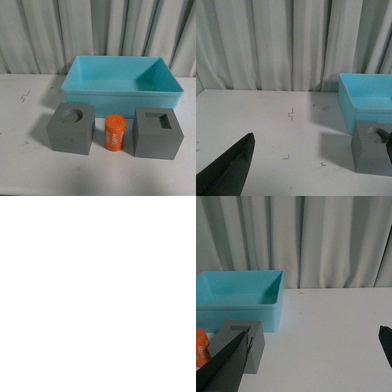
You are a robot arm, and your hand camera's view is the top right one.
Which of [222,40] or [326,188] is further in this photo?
[222,40]

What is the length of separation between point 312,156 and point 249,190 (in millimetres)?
162

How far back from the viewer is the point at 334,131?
48.3 centimetres

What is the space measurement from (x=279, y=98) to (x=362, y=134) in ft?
1.213

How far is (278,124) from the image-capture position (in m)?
0.517

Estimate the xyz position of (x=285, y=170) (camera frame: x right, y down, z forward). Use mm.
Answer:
(-19, 167, 373)

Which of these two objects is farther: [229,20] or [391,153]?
[229,20]

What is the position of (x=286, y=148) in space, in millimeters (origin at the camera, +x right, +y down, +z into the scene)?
(-21, 134, 432)

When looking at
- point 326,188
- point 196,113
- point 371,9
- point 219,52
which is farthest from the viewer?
point 219,52

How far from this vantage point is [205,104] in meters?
0.617

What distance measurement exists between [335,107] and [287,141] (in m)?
0.234

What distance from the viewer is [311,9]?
520mm

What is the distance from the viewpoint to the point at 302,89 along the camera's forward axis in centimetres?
69.5

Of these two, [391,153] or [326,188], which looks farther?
[326,188]

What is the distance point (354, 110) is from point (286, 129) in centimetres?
20.6

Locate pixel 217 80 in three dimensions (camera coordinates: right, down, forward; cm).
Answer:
(-31.2, -6.9, 68.0)

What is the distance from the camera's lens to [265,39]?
22.60 inches

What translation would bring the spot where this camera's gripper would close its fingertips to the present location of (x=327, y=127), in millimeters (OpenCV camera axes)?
(89, 68, 399)

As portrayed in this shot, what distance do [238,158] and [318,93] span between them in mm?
620

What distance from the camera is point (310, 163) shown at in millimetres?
386

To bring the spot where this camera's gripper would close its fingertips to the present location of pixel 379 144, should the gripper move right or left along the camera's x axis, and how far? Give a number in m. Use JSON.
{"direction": "right", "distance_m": 0.165}

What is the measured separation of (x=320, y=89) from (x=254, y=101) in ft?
0.896

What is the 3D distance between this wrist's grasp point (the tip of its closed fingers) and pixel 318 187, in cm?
28.9

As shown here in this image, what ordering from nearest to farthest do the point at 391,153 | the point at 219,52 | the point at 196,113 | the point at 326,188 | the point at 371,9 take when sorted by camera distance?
the point at 391,153, the point at 326,188, the point at 371,9, the point at 196,113, the point at 219,52

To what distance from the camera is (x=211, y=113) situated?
1.870 ft

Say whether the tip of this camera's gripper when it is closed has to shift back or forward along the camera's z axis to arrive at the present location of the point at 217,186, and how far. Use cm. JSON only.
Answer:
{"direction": "back", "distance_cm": 3.5}

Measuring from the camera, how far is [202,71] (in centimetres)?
66.1
